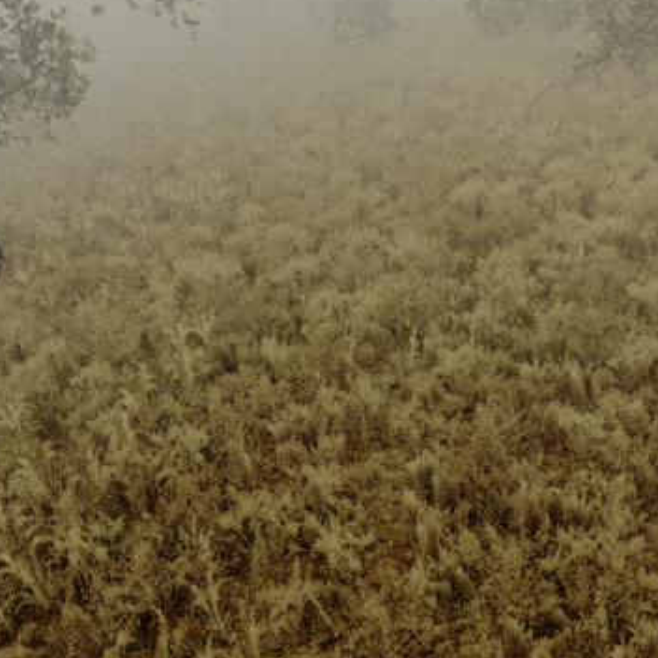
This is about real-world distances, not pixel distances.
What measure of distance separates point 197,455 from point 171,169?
8.78 m

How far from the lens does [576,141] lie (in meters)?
9.96

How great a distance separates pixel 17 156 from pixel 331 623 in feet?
63.6

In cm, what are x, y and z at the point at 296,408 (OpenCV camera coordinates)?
(-33, 70, 547)

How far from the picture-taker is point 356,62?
63.0 feet

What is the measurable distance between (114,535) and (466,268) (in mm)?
5130

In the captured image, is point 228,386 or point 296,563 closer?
point 296,563

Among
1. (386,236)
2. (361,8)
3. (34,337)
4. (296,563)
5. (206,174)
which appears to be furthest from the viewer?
(361,8)

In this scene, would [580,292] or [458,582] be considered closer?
[458,582]

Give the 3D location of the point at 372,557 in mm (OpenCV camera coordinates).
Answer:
(273, 1605, 4460)

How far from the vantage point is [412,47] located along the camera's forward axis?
64.8 ft

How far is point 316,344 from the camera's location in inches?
229

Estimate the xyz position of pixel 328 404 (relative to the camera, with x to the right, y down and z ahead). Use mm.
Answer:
(-45, 645, 5347)

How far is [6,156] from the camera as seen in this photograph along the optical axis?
719 inches

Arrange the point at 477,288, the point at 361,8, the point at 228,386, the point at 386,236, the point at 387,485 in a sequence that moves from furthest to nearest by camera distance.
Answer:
the point at 361,8 > the point at 386,236 > the point at 477,288 > the point at 228,386 > the point at 387,485

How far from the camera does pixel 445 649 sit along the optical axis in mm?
3880

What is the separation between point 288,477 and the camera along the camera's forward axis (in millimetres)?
5209

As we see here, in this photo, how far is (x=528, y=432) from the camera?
5.07 m

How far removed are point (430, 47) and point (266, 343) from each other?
1661 cm

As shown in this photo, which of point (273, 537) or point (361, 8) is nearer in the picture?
point (273, 537)

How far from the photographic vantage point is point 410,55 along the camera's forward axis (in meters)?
18.8

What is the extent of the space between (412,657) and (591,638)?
1.03 metres

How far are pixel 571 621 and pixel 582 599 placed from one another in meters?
0.18
